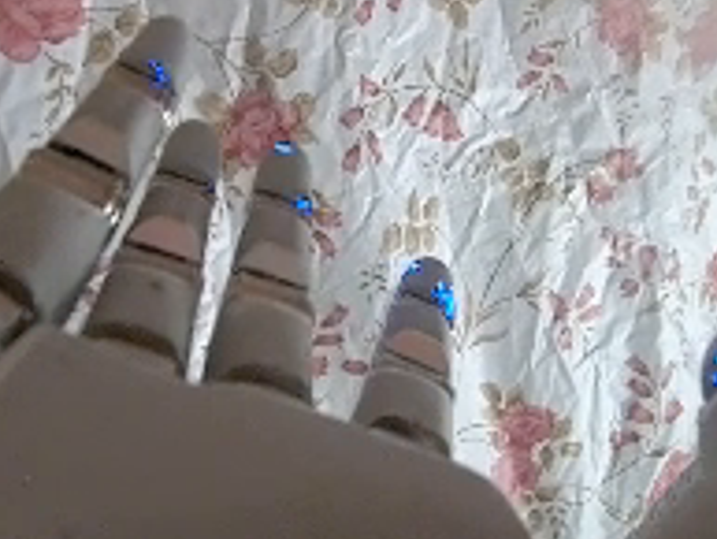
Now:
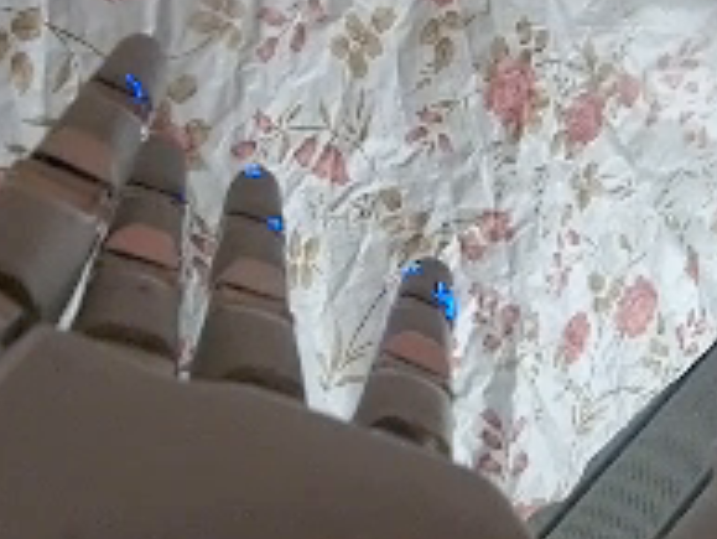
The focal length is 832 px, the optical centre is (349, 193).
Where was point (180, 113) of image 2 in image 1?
[283, 88]
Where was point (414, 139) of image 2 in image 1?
[526, 84]
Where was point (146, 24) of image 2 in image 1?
[239, 3]
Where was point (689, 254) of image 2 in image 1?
out of view
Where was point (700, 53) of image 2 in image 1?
out of view
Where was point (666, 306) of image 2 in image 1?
out of view
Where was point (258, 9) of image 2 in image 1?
out of view
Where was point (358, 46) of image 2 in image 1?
out of view
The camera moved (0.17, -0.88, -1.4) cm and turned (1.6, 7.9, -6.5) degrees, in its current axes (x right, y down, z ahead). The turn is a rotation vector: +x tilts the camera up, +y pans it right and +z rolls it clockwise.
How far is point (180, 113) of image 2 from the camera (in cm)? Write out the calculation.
Same point in image 1: (283, 88)
Lens distortion: small, but non-square pixels can throw off triangulation
Depth by eye ≈ 60.4 cm
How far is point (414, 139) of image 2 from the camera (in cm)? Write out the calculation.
Same point in image 1: (526, 84)
Lens distortion: small, but non-square pixels can throw off triangulation
Depth by eye ≈ 71.6 cm
